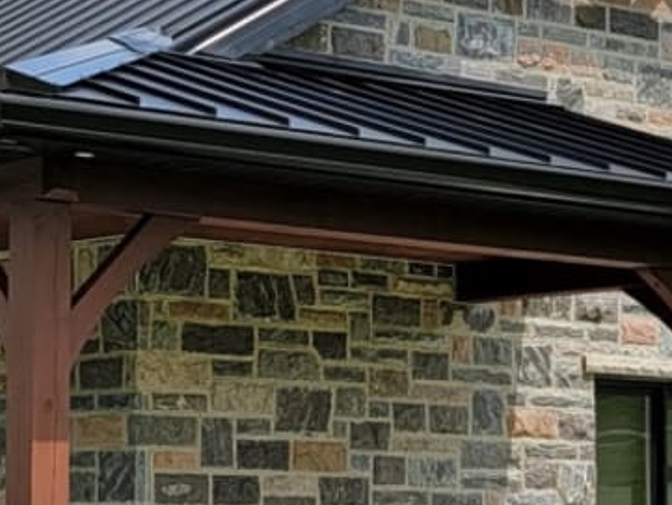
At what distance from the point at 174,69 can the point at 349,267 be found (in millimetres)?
2771

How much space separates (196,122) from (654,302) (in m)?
3.41

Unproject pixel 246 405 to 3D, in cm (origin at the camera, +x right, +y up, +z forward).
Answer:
(-46, -79, 1219)

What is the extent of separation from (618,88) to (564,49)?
0.48 meters

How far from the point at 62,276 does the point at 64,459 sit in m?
0.71

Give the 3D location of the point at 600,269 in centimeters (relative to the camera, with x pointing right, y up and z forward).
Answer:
(137, -9, 1222)

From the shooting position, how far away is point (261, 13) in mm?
11586

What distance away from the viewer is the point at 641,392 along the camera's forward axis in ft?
47.2

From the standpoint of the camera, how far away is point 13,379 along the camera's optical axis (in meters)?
9.12

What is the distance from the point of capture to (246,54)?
37.7 feet

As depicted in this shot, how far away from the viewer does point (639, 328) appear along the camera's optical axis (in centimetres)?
1429

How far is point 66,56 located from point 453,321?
4.29 metres

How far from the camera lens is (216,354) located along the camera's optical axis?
12.1 m

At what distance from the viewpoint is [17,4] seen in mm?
14236

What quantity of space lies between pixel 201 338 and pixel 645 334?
135 inches

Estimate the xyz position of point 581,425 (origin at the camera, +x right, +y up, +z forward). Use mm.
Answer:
(1445, -1018, 13849)

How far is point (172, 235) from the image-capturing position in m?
9.49

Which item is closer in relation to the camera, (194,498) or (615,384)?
(194,498)

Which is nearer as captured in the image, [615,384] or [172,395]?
[172,395]

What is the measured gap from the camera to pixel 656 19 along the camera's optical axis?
14.6 metres
